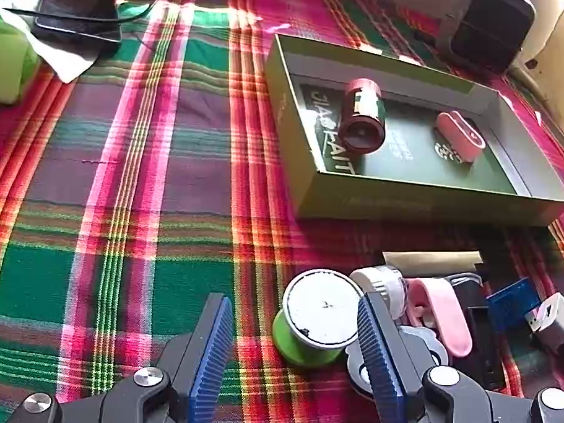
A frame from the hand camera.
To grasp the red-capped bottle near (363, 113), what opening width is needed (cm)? 2.8 centimeters
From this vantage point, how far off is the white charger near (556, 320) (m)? 0.189 meters
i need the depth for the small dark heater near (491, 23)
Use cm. 39.9 centimeters
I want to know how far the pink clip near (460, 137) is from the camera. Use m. 0.293 meters
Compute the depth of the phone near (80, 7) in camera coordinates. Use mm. 254 millimeters
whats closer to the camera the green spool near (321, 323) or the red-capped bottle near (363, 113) the green spool
